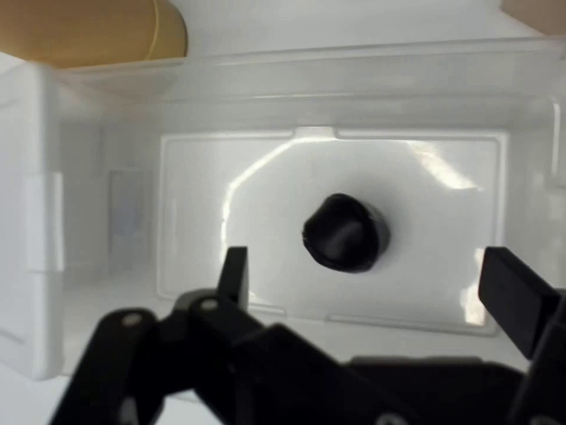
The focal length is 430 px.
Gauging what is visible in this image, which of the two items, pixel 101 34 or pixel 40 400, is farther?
pixel 40 400

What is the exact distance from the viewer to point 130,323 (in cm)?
10.5

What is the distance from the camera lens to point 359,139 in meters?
0.331

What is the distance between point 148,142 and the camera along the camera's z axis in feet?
1.238

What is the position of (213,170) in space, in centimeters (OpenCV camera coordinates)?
(-5.9, -3.5, 36.8)

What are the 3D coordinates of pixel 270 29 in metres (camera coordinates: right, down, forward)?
(-0.010, -0.147, 0.350)

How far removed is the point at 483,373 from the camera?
9.3 cm

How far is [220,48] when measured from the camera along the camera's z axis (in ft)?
1.194

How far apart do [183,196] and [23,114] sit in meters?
0.142

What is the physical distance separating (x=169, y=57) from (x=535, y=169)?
283mm

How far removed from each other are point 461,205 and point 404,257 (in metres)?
0.055

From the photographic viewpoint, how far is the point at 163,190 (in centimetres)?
38.2

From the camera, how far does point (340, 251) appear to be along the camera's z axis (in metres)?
0.293

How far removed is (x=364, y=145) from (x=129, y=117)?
191 mm

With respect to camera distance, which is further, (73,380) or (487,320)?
(487,320)

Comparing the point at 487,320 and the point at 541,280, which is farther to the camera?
the point at 487,320

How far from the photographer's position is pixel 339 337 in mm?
341

